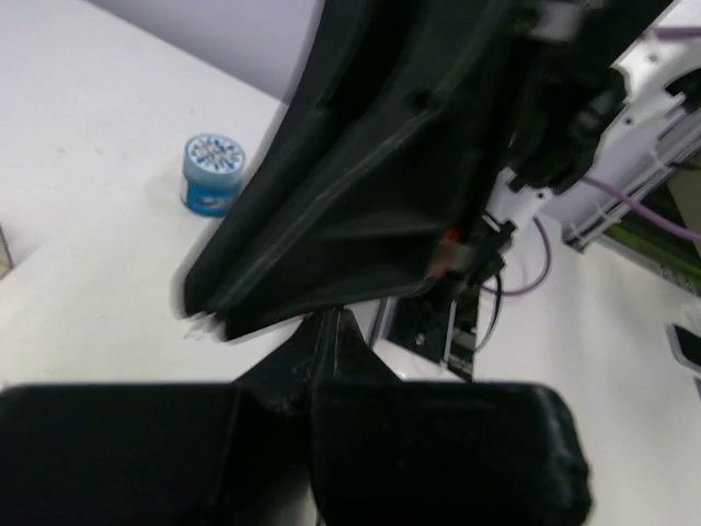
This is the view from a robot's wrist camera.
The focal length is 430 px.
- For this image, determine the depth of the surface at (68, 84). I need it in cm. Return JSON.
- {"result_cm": 54.0}
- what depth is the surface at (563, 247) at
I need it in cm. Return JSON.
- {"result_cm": 74.1}
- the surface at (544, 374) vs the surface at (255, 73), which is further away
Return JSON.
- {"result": "surface at (255, 73)"}
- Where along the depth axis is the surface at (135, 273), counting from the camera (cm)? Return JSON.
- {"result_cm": 42.4}
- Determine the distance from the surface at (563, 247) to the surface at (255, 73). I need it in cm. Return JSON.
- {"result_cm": 59.8}
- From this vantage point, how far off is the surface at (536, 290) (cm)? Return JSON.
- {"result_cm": 64.3}
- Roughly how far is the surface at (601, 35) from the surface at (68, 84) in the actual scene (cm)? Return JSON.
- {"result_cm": 60.4}
